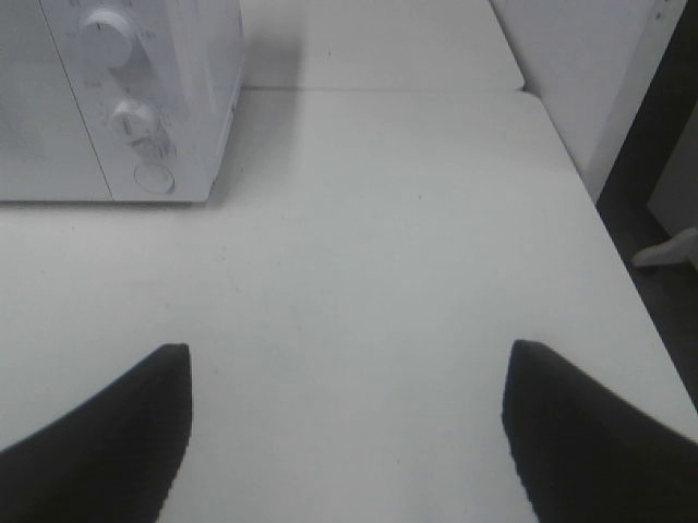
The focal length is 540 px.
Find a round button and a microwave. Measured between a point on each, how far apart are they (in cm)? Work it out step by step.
Round button: pixel (154, 179), depth ≈ 52.1 cm
Microwave: pixel (120, 89), depth ≈ 45.4 cm
Gap across the image ≈ 6.7 cm
Depth gap = 52.1 - 45.4 = 6.7 cm
Total distance = √(gap across the image² + depth gap²) = √(6.7² + 6.7²) = 9.5 cm
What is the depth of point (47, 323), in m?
0.454
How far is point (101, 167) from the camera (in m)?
0.512
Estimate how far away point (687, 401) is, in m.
0.412
